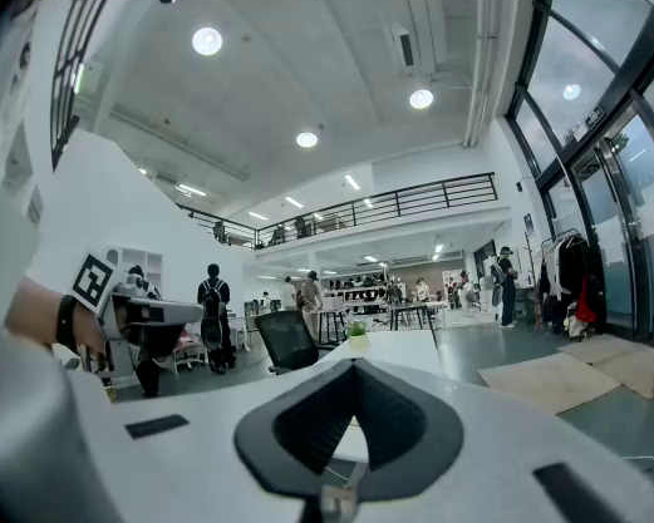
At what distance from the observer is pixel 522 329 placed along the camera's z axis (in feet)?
7.46

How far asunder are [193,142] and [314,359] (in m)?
7.35

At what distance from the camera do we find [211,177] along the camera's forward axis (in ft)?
23.16

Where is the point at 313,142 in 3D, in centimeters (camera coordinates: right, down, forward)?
(-43.6, -320.6, 465.5)

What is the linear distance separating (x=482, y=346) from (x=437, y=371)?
8.777 feet

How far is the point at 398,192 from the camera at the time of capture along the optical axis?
4.91m

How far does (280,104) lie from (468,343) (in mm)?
6984

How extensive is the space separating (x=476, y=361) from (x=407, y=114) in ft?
19.48

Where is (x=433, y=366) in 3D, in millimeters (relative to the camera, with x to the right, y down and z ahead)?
(443, 452, 655)

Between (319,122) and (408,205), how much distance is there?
357.4cm

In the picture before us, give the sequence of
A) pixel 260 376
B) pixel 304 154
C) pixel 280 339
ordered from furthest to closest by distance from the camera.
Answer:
pixel 304 154 > pixel 260 376 > pixel 280 339

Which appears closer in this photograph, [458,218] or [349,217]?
[458,218]

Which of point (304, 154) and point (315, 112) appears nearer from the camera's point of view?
point (315, 112)

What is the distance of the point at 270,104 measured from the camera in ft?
13.91

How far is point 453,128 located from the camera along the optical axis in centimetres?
387.8

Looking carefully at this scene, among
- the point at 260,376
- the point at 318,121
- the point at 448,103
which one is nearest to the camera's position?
the point at 260,376

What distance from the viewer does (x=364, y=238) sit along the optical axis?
513.9 centimetres

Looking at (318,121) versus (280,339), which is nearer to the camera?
(280,339)

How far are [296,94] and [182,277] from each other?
16.348ft

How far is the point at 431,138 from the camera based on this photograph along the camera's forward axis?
4.26 meters

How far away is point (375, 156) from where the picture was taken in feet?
16.91

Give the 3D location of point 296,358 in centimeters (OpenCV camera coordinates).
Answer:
(-24.1, 72.7, 133.6)

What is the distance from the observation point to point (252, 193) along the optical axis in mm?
7847
